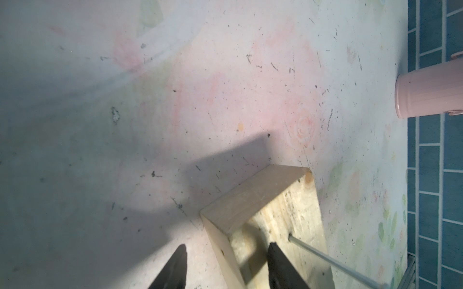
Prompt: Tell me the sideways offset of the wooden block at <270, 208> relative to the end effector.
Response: 25 mm to the right

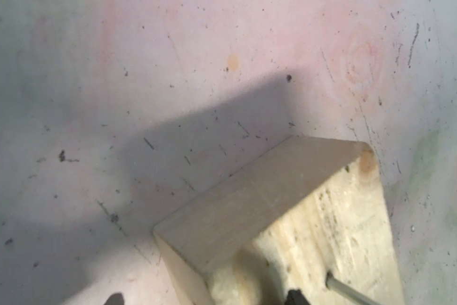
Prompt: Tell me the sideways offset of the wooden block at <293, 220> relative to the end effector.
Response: 27 mm to the right

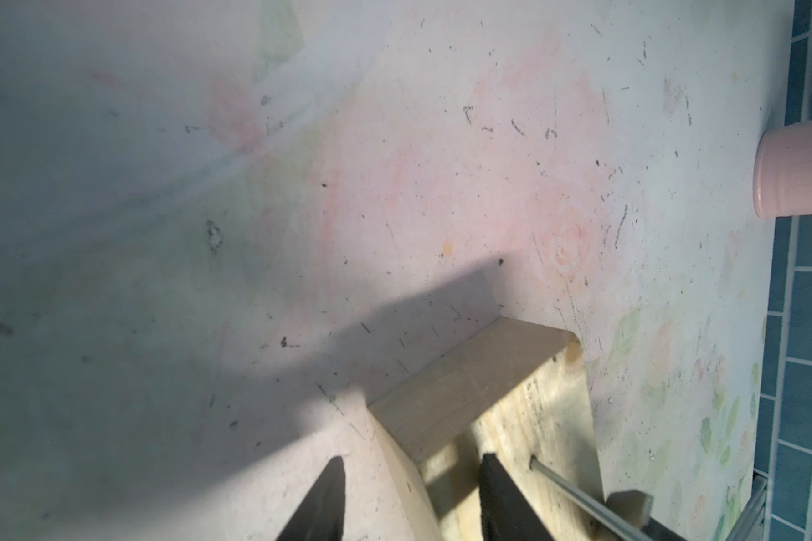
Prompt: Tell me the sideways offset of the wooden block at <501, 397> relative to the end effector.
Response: 29 mm to the right

